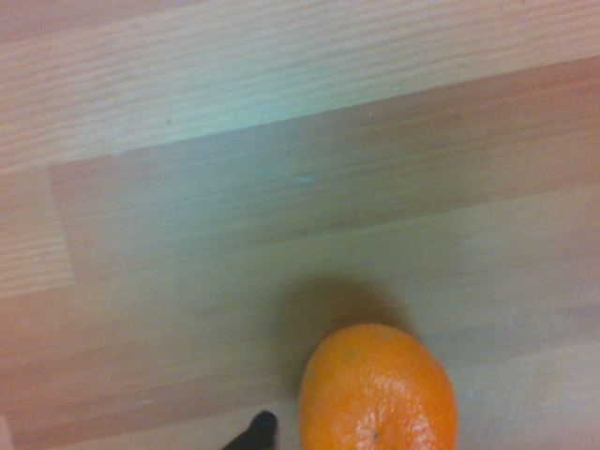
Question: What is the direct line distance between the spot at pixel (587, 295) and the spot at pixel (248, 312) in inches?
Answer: 4.6

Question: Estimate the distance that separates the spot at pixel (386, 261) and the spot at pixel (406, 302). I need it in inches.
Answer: 0.6

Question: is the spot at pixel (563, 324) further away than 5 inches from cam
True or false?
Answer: true

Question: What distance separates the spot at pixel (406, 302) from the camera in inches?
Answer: 7.7

